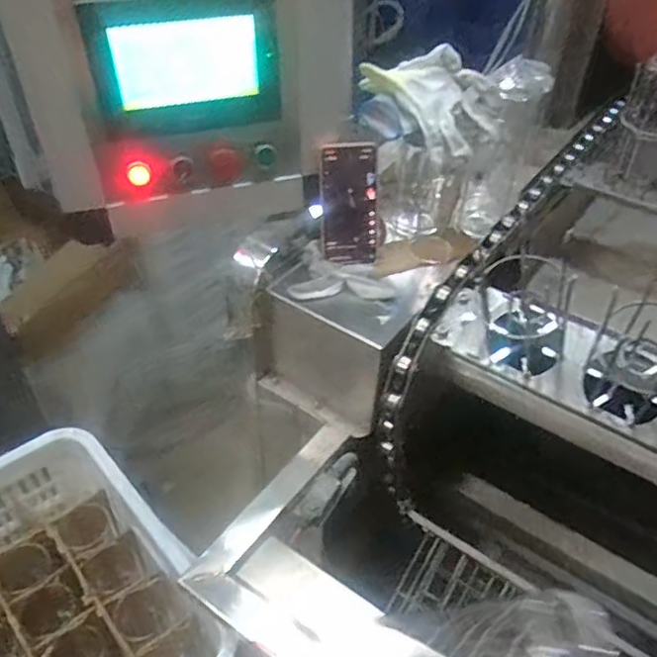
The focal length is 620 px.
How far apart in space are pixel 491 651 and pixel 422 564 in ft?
0.495

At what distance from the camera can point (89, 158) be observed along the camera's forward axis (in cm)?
73.2

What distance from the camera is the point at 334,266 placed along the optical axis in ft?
2.785

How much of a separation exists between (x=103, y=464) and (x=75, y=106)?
463mm

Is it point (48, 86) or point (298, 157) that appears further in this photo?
point (298, 157)

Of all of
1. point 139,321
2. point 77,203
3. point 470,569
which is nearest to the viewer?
point 77,203

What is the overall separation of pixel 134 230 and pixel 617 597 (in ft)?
4.956

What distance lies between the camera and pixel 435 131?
0.759 m

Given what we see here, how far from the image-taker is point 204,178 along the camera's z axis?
78.8cm

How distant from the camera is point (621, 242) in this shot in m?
1.215

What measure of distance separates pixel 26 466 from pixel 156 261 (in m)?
1.074

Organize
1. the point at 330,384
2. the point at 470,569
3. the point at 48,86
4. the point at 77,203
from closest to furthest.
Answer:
the point at 48,86 < the point at 77,203 < the point at 330,384 < the point at 470,569

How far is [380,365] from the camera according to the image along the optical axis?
0.770 m

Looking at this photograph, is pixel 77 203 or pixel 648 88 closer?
pixel 77 203

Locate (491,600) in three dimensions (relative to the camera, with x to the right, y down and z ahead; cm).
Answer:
(24.3, 40.5, 92.2)

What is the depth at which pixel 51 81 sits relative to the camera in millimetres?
672

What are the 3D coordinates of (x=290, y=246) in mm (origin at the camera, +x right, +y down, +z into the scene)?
(-53, -113, 856)

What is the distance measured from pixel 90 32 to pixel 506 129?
26.83 inches

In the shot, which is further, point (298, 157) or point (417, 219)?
point (417, 219)

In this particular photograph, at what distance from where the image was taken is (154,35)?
0.665 meters

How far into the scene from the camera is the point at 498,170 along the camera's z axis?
3.379ft

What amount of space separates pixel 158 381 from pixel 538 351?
55.80 inches

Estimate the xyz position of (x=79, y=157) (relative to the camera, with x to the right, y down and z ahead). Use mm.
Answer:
(-293, -201, 727)
